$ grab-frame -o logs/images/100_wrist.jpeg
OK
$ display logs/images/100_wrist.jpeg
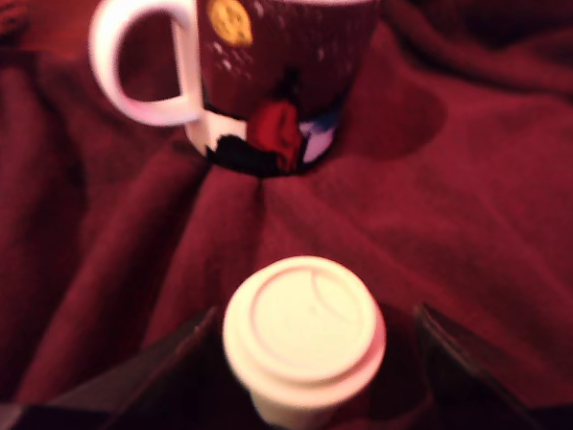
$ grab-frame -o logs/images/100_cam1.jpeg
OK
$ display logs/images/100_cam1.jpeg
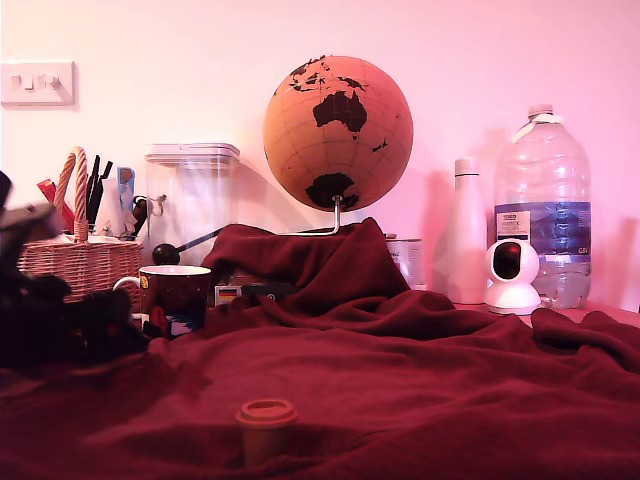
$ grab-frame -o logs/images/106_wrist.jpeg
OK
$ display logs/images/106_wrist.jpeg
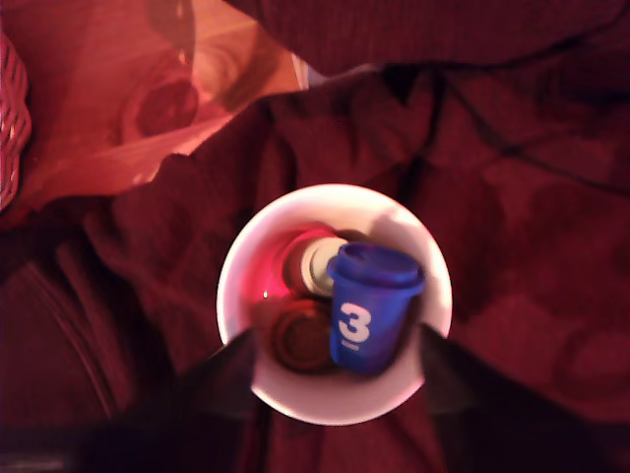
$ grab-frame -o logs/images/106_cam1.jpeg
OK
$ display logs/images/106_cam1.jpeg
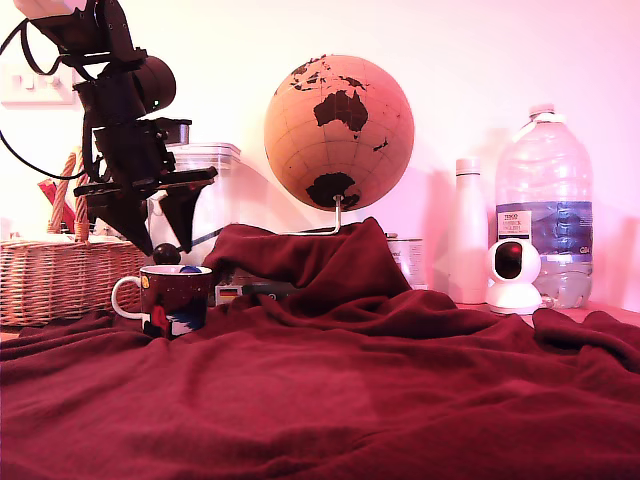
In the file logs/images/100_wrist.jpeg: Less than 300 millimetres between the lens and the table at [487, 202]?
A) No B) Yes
B
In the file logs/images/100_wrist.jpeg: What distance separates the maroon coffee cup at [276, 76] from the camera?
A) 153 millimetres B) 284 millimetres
A
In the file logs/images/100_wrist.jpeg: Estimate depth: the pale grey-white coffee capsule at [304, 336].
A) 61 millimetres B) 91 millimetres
B
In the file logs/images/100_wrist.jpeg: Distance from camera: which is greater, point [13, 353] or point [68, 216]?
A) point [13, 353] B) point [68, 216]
B
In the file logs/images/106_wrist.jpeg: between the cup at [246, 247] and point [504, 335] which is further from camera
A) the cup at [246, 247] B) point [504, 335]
B
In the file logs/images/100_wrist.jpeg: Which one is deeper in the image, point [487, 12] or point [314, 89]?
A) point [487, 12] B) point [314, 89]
A
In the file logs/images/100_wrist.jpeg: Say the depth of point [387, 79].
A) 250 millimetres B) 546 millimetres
A
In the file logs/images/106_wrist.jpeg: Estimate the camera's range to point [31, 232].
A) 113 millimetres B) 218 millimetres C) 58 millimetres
B
